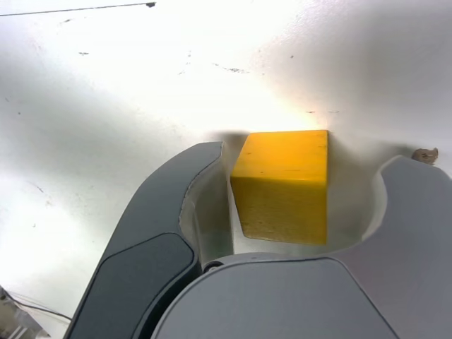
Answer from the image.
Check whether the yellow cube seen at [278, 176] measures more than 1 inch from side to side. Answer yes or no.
yes
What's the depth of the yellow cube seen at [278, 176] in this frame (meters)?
approximately 0.111 meters
